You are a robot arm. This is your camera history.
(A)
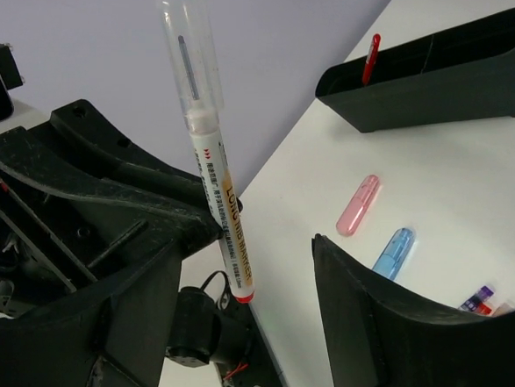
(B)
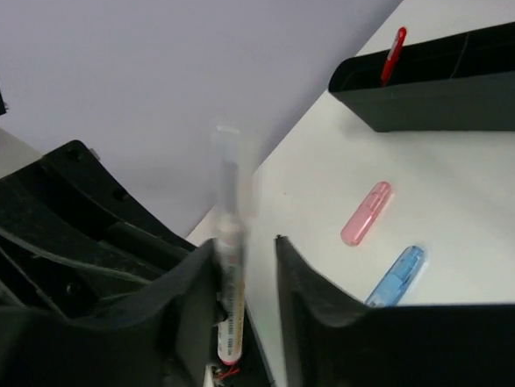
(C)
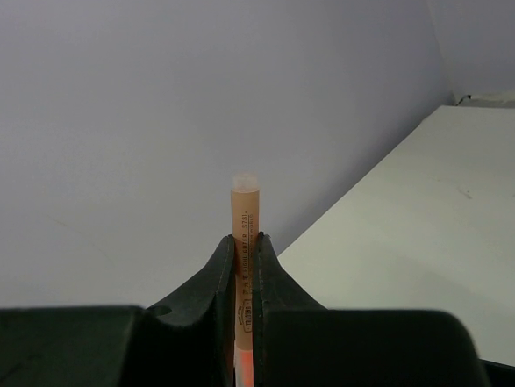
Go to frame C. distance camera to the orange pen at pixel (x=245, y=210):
13.5 cm
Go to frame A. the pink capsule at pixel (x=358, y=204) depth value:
44.2 cm
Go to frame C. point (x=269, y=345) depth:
3.1 cm
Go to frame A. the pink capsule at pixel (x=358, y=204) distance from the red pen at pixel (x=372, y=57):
17.6 cm
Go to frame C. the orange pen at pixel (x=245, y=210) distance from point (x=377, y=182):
30.6 cm
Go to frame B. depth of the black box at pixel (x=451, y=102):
32.4 cm
